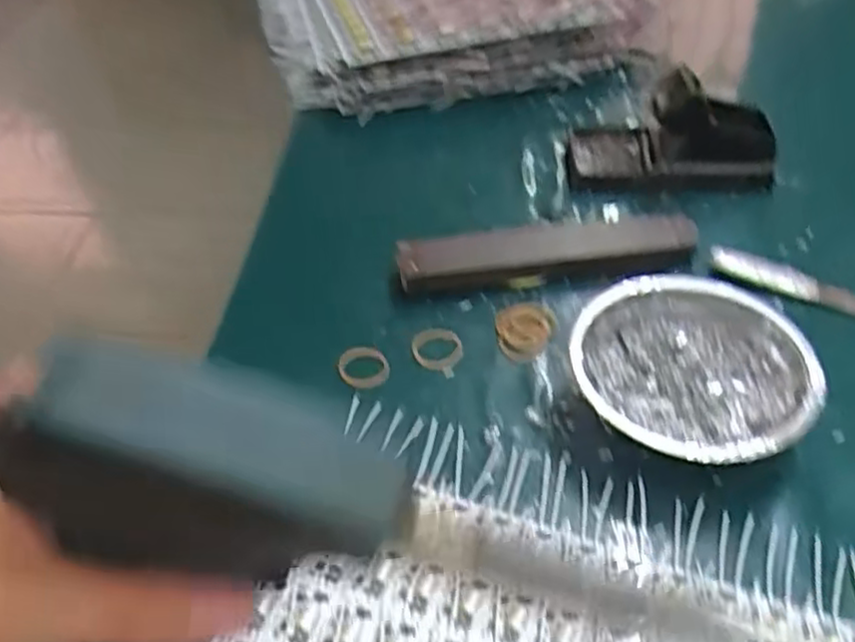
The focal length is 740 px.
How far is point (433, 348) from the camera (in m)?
0.45
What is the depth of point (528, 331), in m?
0.46
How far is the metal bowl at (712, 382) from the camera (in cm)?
41.0
